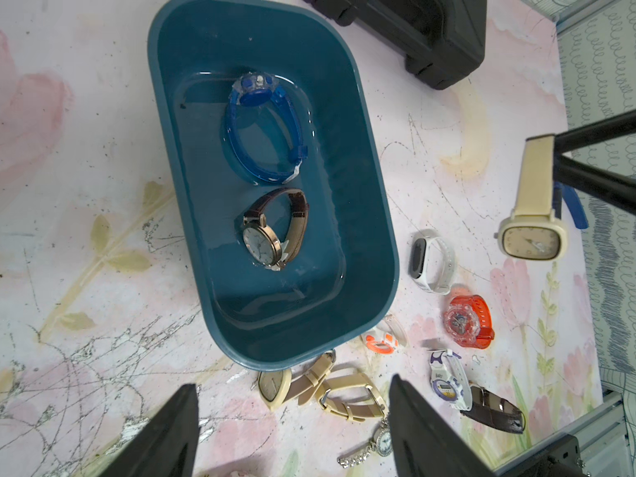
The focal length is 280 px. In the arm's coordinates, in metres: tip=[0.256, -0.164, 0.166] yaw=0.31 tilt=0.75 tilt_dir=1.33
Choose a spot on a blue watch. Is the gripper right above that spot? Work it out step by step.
Blue watch: at (255, 88)
Spot straight below the gripper: (234, 349)
Offset right in the picture: about 0.018 m
Offset up in the picture: about 0.186 m
Picture right, in the arm's axes = (cos(yaw), sin(yaw)) = (cos(0.31), sin(0.31)) = (0.952, 0.305)
Picture up, in the arm's axes = (-sin(yaw), cos(yaw)) = (-0.305, 0.952)
Move = offset right * picture right + offset up * picture up = 0.018 * (0.952, 0.305) + 0.186 * (-0.305, 0.952) = (-0.040, 0.183) m
Goal = tip + move = (0.256, -0.164) + (-0.040, 0.183) = (0.216, 0.019) m
Distance to move = sqrt((-0.040)^2 + 0.183^2) = 0.187 m
Lined up (within 0.02 m)? 0.187 >= 0.02, so no
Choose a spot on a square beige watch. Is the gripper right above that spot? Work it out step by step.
Square beige watch: at (533, 234)
Spot straight below the gripper: (234, 349)
Offset right in the picture: about 0.159 m
Offset up in the picture: about 0.064 m
Picture right, in the arm's axes = (cos(yaw), sin(yaw)) = (cos(0.31), sin(0.31)) = (0.952, 0.305)
Picture up, in the arm's axes = (-sin(yaw), cos(yaw)) = (-0.305, 0.952)
Move = offset right * picture right + offset up * picture up = 0.159 * (0.952, 0.305) + 0.064 * (-0.305, 0.952) = (0.132, 0.109) m
Goal = tip + move = (0.256, -0.164) + (0.132, 0.109) = (0.388, -0.055) m
Distance to move = sqrt(0.132^2 + 0.109^2) = 0.171 m
Lined up (within 0.02 m)? 0.171 >= 0.02, so no
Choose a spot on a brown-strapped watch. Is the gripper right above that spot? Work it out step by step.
Brown-strapped watch: at (274, 254)
Spot straight below the gripper: (234, 349)
Offset right in the picture: about 0.038 m
Offset up in the picture: about 0.060 m
Picture right, in the arm's axes = (cos(yaw), sin(yaw)) = (cos(0.31), sin(0.31)) = (0.952, 0.305)
Picture up, in the arm's axes = (-sin(yaw), cos(yaw)) = (-0.305, 0.952)
Move = offset right * picture right + offset up * picture up = 0.038 * (0.952, 0.305) + 0.060 * (-0.305, 0.952) = (0.018, 0.069) m
Goal = tip + move = (0.256, -0.164) + (0.018, 0.069) = (0.274, -0.095) m
Distance to move = sqrt(0.018^2 + 0.069^2) = 0.071 m
Lined up (within 0.02 m)? 0.071 >= 0.02, so no
